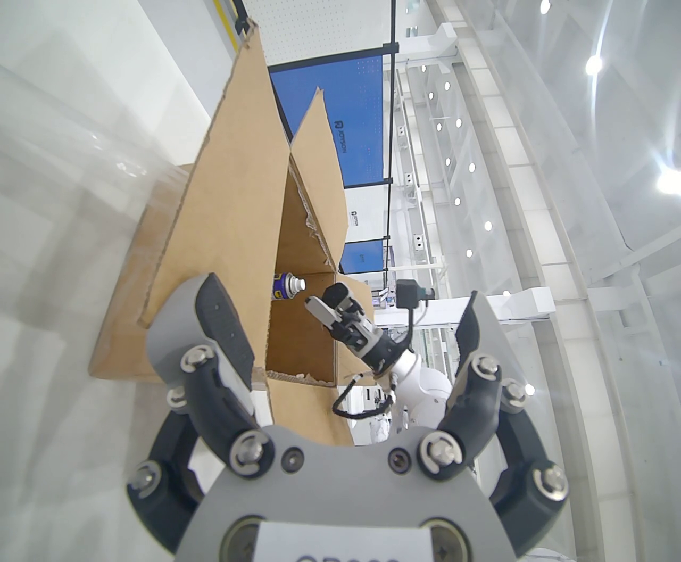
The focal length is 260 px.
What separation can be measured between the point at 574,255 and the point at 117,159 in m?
5.53

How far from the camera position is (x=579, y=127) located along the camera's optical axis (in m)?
3.69

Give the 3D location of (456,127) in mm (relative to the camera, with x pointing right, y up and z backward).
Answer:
(2650, 3767, -6107)

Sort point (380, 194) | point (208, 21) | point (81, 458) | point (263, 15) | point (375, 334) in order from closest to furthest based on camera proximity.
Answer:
point (81, 458), point (375, 334), point (208, 21), point (263, 15), point (380, 194)

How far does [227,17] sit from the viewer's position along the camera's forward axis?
62.53 inches

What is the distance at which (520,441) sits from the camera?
69 millimetres

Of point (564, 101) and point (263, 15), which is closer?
point (263, 15)

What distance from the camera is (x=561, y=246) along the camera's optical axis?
13.887ft

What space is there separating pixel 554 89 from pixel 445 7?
4.10m

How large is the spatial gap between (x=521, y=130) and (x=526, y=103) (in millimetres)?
476

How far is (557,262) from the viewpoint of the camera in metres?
4.18

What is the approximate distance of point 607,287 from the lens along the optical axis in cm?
363.4

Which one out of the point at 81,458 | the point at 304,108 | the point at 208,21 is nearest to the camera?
the point at 81,458

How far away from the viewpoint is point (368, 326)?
1.254 ft

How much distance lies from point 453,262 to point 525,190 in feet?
7.19

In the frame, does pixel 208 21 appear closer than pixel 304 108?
Yes

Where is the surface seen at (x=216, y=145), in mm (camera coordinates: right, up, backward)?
(-69, 71, -130)

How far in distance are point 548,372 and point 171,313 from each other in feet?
19.19

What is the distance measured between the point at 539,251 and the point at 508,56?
407.1 cm

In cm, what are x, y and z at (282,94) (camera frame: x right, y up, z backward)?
(-57.8, 163.3, -216.6)

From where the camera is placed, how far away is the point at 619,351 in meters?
3.51

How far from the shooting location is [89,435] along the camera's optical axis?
195 millimetres

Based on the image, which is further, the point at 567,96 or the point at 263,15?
the point at 567,96
